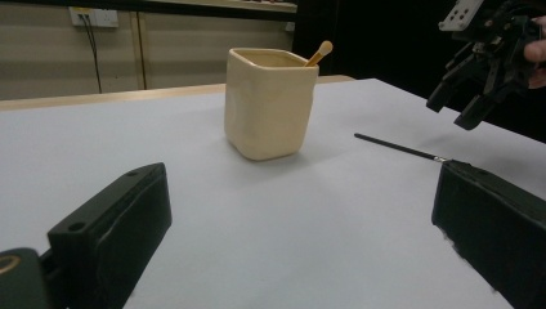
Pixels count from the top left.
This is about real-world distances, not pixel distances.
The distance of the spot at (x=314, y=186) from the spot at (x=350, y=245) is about 8.0 centimetres.
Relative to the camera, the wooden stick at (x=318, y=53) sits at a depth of 28.9 centimetres.
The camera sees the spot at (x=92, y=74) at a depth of 124.1 centimetres.
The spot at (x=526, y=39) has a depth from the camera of 30.2 centimetres.
